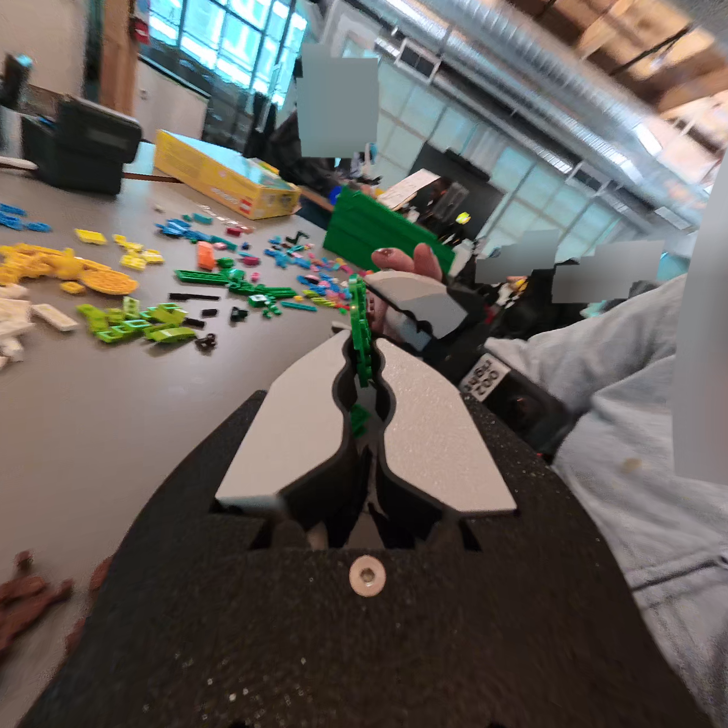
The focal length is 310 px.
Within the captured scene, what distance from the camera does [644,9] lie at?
2.901 meters

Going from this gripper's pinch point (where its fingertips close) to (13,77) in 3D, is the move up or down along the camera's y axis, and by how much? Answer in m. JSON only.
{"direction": "up", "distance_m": 0.264}

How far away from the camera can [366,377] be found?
125 mm

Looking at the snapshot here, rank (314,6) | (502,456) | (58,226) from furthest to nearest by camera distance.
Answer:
(314,6) → (58,226) → (502,456)

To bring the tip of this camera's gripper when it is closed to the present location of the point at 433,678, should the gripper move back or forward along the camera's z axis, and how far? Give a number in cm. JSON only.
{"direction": "back", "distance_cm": 10.4}

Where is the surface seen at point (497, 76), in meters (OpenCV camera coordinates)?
(1.727, -3.722, 3.958)

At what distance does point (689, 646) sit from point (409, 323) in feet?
0.761

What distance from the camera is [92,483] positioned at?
13.2 centimetres

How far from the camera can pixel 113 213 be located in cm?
33.3

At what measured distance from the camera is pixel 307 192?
1.709m

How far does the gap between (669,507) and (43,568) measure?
318 millimetres

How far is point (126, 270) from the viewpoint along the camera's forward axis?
26.5cm

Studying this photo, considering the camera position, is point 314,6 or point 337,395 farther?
point 314,6

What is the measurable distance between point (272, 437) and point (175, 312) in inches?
8.31

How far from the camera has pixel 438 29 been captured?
12.498ft

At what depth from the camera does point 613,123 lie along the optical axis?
3.749 meters

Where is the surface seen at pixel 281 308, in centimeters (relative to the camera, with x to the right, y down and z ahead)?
(-9.4, -6.4, 35.0)

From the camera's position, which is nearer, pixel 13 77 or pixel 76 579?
pixel 76 579

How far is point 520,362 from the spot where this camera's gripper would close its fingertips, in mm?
318

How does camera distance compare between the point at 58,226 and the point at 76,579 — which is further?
the point at 58,226

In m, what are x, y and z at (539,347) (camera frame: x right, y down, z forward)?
(0.221, -0.020, 0.385)

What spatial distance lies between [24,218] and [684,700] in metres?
0.419

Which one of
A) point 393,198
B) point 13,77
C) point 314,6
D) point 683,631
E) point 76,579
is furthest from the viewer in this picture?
point 314,6

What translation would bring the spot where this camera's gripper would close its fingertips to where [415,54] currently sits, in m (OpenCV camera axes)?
(0.809, -4.826, 4.633)

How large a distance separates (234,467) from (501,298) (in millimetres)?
5352

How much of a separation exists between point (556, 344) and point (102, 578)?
426mm

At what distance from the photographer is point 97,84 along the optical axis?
366.1 cm
